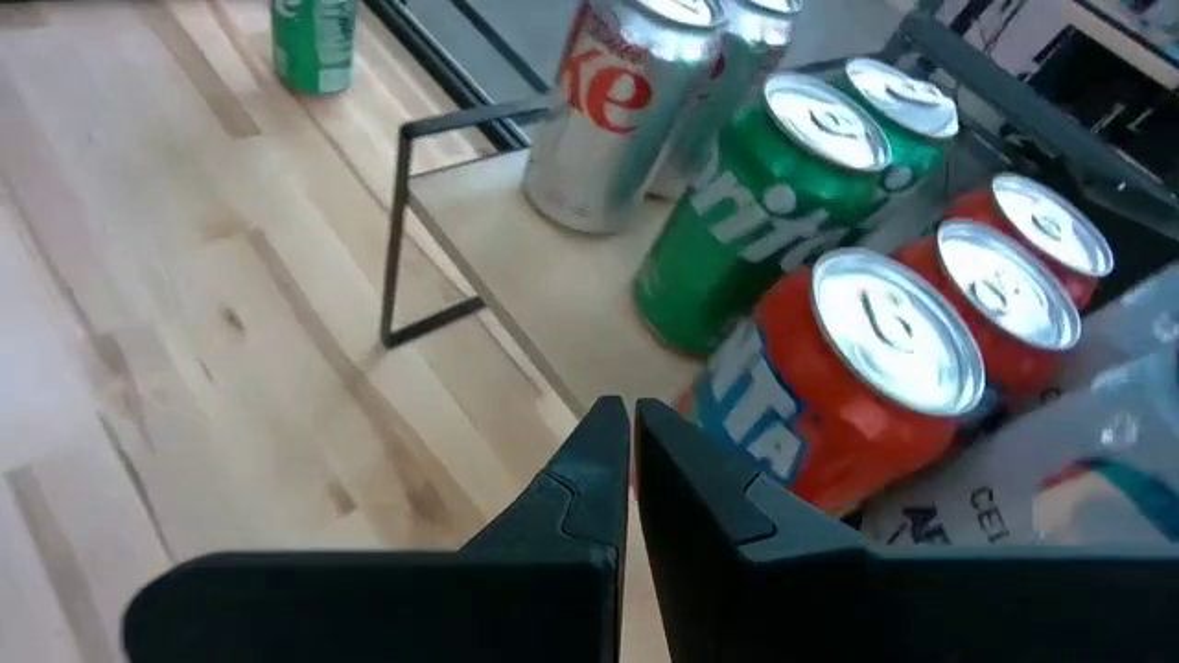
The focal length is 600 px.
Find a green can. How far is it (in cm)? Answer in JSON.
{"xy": [783, 186], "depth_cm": 21.8}
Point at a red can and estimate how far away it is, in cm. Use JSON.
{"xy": [1017, 205], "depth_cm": 24.0}
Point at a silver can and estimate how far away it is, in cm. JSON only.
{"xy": [767, 37], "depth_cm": 28.6}
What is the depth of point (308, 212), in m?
0.460
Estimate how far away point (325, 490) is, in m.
0.347
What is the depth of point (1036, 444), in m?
0.157
